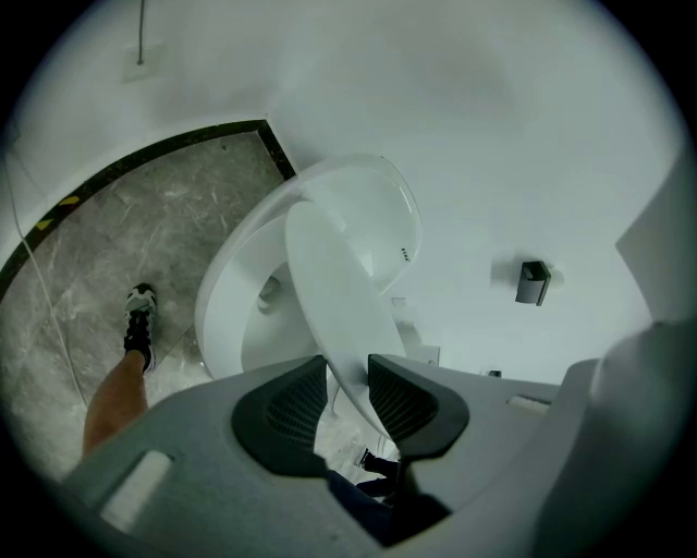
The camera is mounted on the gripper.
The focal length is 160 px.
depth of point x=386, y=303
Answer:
approx. 109.0 cm
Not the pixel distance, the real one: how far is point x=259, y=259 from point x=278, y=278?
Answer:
approx. 28.9 cm
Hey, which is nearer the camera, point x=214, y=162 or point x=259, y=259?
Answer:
point x=259, y=259
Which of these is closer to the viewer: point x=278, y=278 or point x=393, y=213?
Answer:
point x=393, y=213
